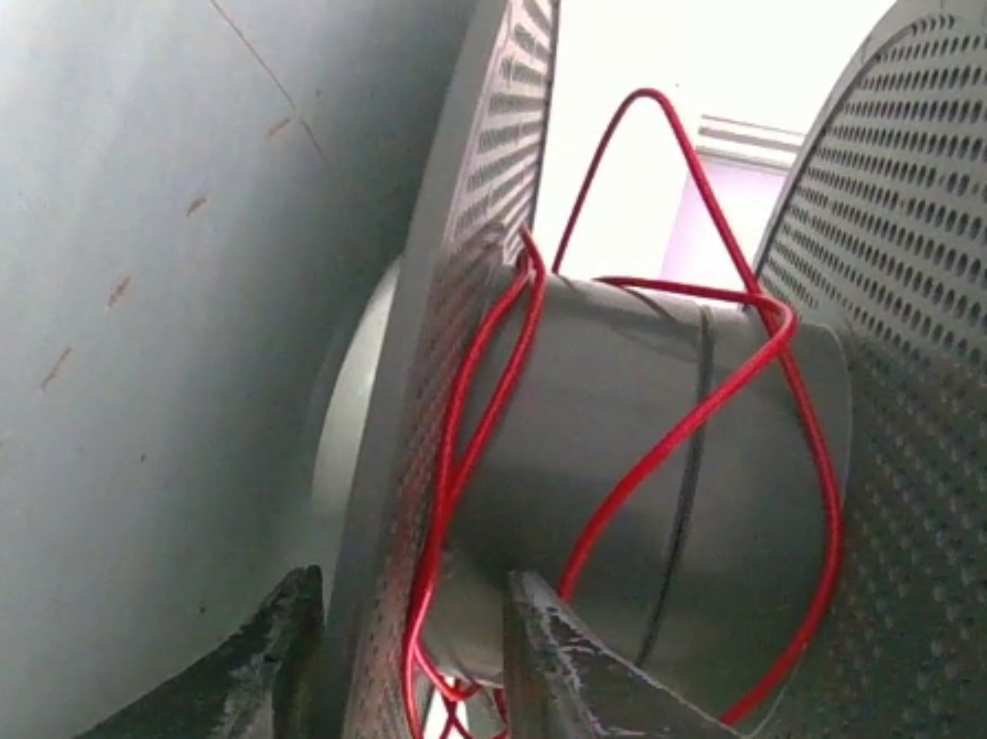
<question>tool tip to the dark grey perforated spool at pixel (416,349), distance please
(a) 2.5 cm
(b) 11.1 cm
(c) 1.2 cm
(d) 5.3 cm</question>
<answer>(d)</answer>
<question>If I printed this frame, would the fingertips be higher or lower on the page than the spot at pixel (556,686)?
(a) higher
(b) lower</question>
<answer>(a)</answer>
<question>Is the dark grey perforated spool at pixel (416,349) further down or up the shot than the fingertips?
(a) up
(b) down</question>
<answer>(a)</answer>
